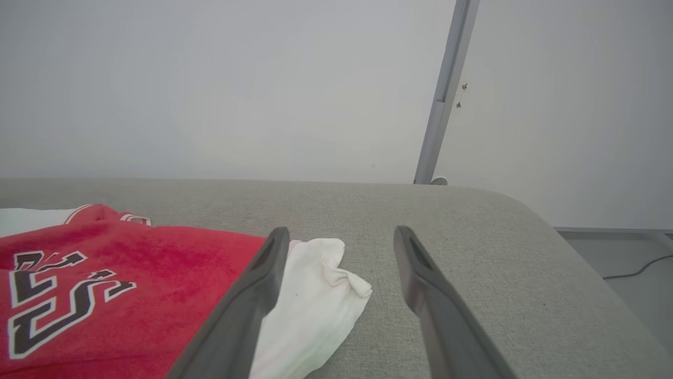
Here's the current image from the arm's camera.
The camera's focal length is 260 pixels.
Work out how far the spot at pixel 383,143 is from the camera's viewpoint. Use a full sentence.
Seen from the camera, the spot at pixel 383,143 lies at a depth of 56.8 centimeters.
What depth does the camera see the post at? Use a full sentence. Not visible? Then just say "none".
The post appears at a camera distance of 55.4 centimeters.
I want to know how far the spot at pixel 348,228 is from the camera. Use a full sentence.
Relative to the camera, the spot at pixel 348,228 sits at a depth of 31.8 centimeters.
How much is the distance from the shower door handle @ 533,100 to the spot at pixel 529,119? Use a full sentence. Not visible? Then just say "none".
none
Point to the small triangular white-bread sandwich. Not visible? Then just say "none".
none
